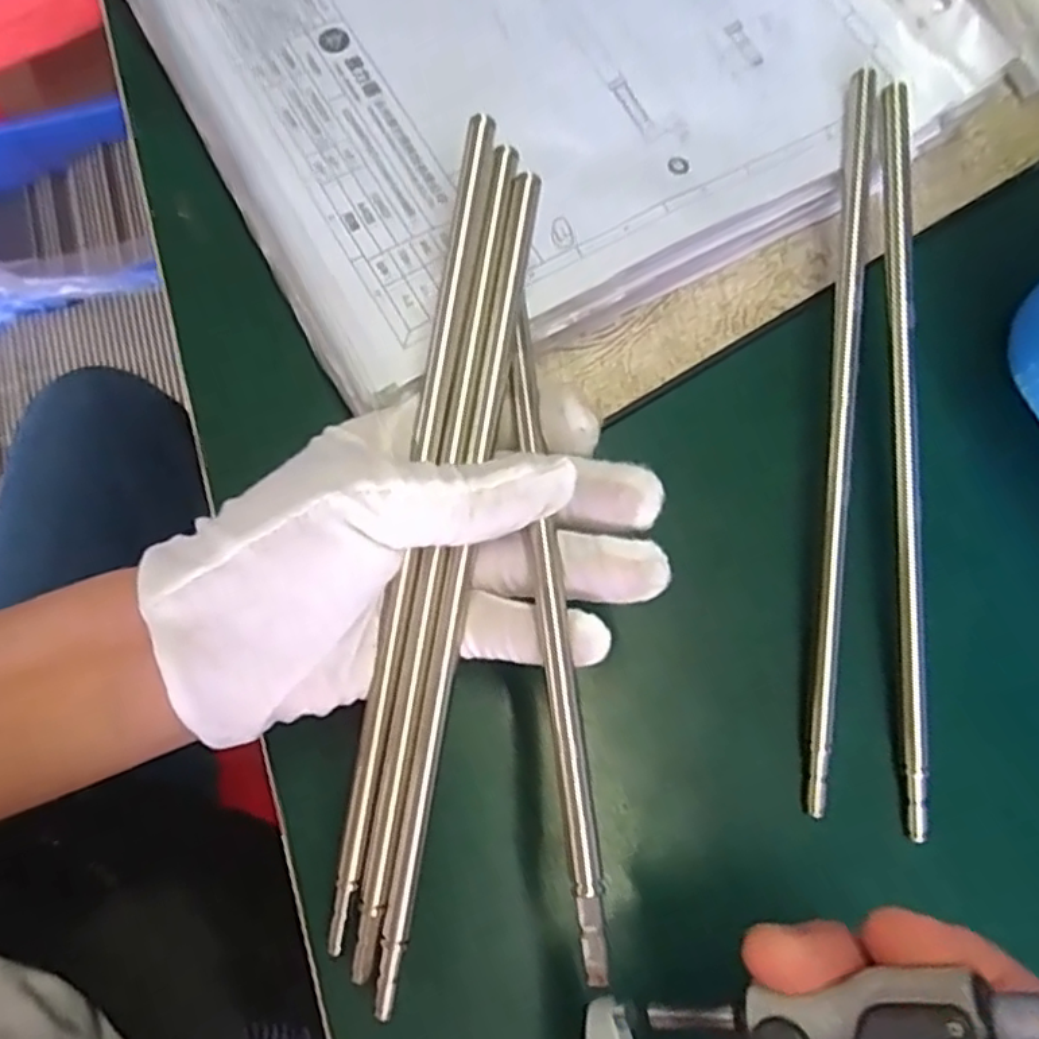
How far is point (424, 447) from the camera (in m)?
0.226
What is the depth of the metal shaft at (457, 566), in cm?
22.7
